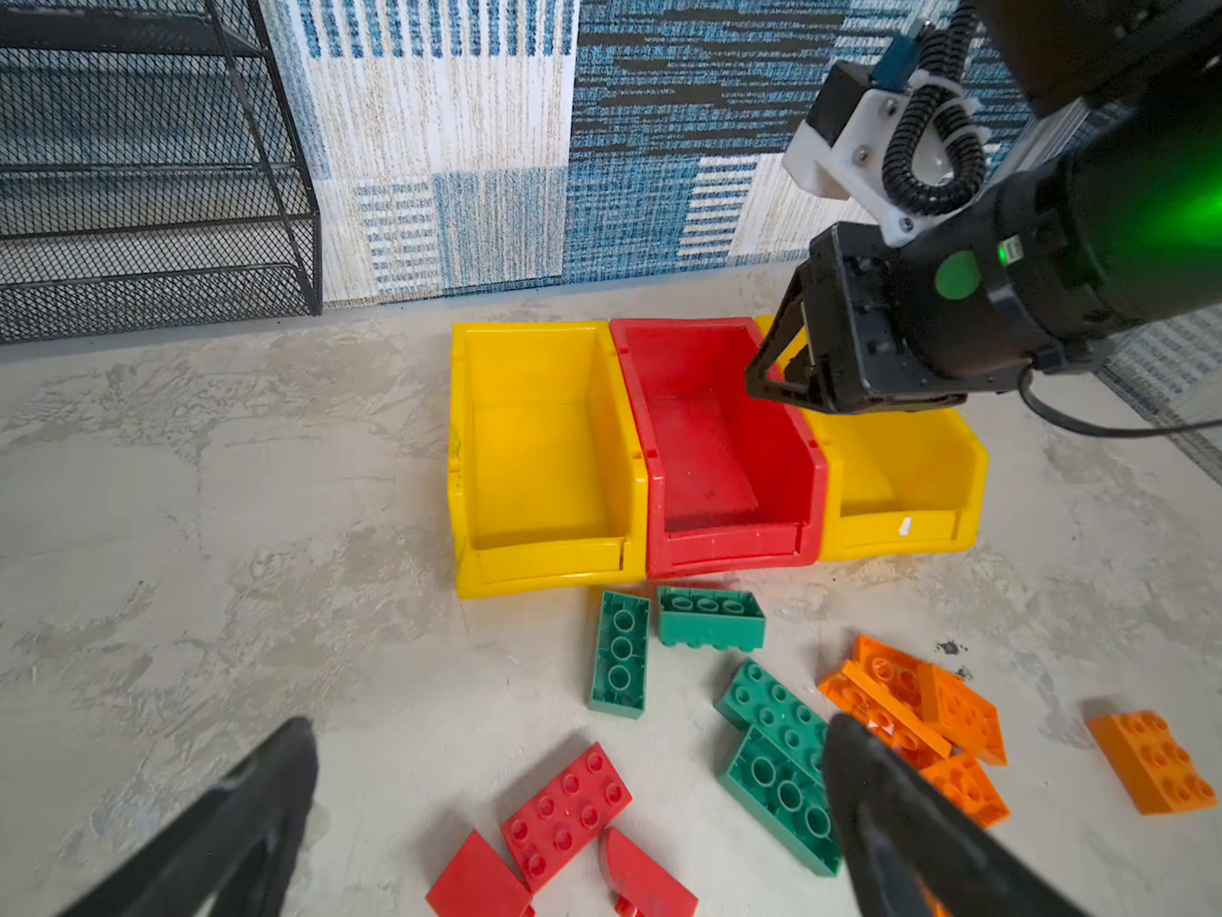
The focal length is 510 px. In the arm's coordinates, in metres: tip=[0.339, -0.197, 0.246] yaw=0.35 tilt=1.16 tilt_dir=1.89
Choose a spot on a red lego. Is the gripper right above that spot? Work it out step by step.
Red lego: pixel (558, 823)
Going straight down, the gripper lands at: (526, 842)
Gap right in the picture ≈ 0.017 m
Gap up in the picture ≈ 0.008 m
Picture right, in the arm's axes = (cos(yaw), sin(yaw)) = (cos(0.35), sin(0.35)) = (0.939, 0.343)
Picture up, in the arm's axes = (-sin(yaw), cos(yaw)) = (-0.343, 0.939)
Move = gap right * picture right + gap up * picture up = 0.017 * (0.939, 0.343) + 0.008 * (-0.343, 0.939) = (0.013, 0.013) m
New position = tip + move = (0.339, -0.197) + (0.013, 0.013) = (0.352, -0.184) m
Distance to move = sqrt(0.013^2 + 0.013^2) = 0.018 m
Lined up (within 0.02 m)? 0.018 < 0.02, so yes
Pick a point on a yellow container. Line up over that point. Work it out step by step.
Yellow container: pixel (547, 469)
Going straight down, the gripper lands at: (526, 842)
Gap right in the picture ≈ 0.007 m
Gap up in the picture ≈ 0.224 m
Picture right, in the arm's axes = (cos(yaw), sin(yaw)) = (cos(0.35), sin(0.35)) = (0.939, 0.343)
Picture up, in the arm's axes = (-sin(yaw), cos(yaw)) = (-0.343, 0.939)
Move = gap right * picture right + gap up * picture up = 0.007 * (0.939, 0.343) + 0.224 * (-0.343, 0.939) = (-0.070, 0.213) m
New position = tip + move = (0.339, -0.197) + (-0.070, 0.213) = (0.269, 0.016) m
Distance to move = sqrt((-0.070)^2 + 0.213^2) = 0.224 m
Lined up to begin with (within 0.02 m)? 0.224 >= 0.02, so no
